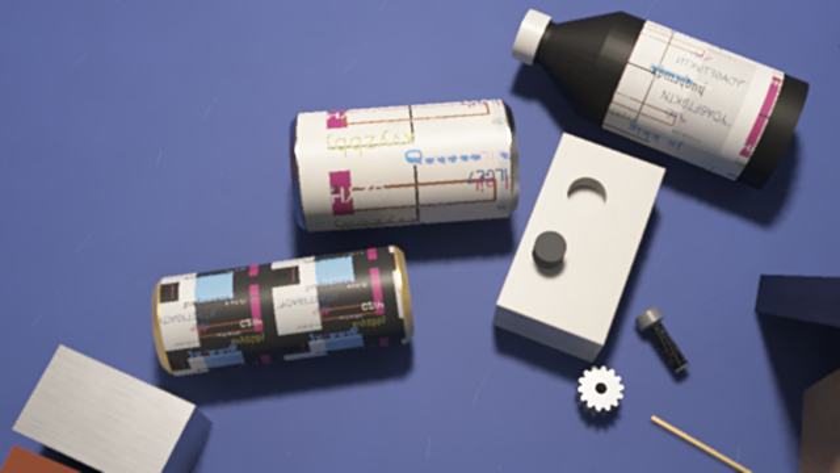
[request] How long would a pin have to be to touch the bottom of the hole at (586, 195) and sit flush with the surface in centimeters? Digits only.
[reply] 1.1
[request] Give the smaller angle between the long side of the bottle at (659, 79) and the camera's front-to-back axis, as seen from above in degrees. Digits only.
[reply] 65
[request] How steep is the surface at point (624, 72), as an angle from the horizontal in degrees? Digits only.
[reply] 30
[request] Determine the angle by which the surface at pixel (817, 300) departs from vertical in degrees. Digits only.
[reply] 0
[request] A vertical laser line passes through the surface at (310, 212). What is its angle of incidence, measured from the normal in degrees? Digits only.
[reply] 65
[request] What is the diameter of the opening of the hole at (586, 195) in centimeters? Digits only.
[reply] 2.2
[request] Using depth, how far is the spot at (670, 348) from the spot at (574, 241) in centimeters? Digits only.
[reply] 8.0
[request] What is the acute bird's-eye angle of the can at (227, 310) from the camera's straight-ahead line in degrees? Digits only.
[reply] 82
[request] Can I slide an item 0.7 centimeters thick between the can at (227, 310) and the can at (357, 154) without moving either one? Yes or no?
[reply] yes
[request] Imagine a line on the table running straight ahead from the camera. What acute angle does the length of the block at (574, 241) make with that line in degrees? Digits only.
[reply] 22
